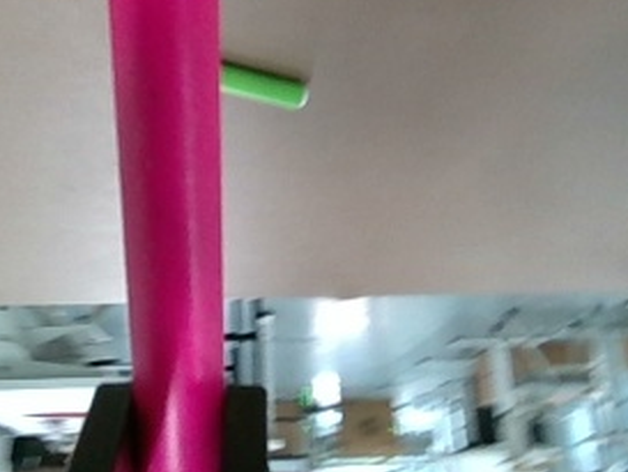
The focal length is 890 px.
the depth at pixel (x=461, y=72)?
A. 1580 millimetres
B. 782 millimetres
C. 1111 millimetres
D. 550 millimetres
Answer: D
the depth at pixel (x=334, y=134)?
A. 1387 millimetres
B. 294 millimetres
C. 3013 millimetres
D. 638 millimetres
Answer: D
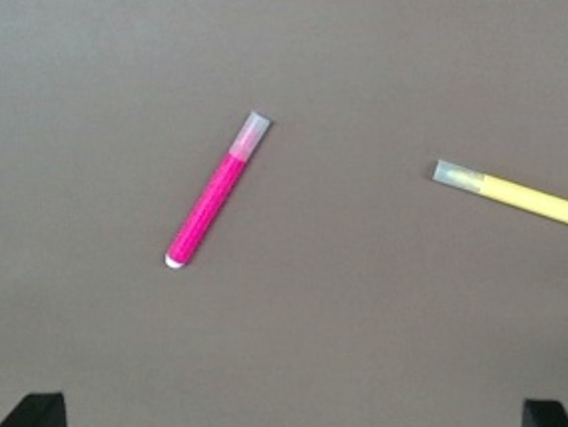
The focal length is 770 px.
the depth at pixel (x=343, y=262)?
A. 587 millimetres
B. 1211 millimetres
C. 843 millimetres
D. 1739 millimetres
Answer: A
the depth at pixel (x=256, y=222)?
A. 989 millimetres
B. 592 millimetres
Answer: B
